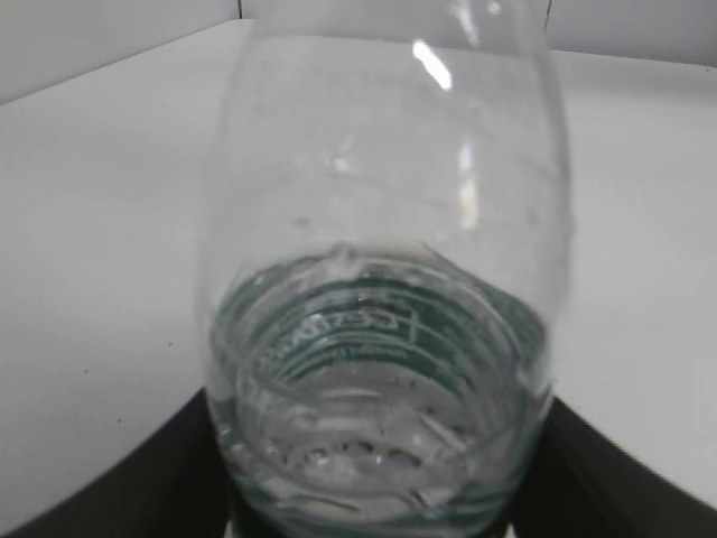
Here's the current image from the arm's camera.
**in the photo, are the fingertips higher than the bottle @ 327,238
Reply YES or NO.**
NO.

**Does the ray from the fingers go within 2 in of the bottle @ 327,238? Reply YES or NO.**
YES.

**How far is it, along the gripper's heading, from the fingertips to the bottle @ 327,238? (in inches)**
Something like 6.8 in.

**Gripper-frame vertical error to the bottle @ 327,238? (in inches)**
It's 0.8 in down.

